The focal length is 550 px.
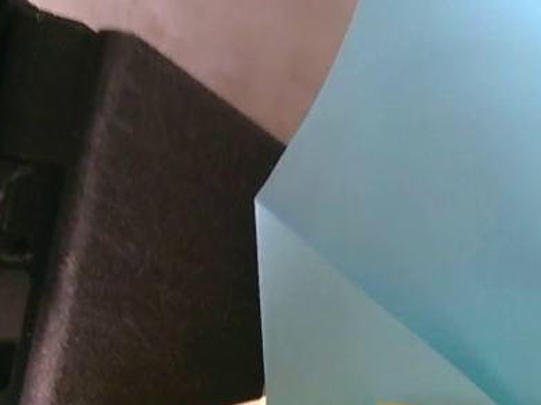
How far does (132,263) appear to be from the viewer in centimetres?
7.6

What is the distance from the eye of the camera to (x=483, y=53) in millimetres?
106

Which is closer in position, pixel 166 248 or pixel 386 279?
pixel 166 248

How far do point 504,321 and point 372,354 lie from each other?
0.105 ft

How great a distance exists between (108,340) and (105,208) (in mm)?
18

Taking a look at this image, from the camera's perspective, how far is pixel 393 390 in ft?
0.278

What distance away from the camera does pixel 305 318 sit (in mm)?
77

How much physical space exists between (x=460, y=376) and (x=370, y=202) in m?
0.042

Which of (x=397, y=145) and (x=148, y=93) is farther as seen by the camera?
(x=397, y=145)

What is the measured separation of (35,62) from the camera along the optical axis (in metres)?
0.074

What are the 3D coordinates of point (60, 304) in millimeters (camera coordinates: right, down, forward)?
(-28, 14, 72)

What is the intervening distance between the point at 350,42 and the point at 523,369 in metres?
0.078

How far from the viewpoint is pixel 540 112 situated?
9.9cm

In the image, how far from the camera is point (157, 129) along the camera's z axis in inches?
2.98

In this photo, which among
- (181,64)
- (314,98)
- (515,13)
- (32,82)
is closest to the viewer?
(32,82)

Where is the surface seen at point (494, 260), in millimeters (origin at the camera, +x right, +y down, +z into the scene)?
(43, 11, 101)

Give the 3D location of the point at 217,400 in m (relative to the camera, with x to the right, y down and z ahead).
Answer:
(-0.008, 0.031, 0.085)

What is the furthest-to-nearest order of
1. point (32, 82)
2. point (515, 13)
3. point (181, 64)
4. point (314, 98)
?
1. point (181, 64)
2. point (314, 98)
3. point (515, 13)
4. point (32, 82)

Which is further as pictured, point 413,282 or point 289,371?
point 413,282

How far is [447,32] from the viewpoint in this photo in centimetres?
11.1

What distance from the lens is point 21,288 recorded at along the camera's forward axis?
3.00 inches

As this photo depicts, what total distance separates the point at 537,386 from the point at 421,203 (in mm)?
40
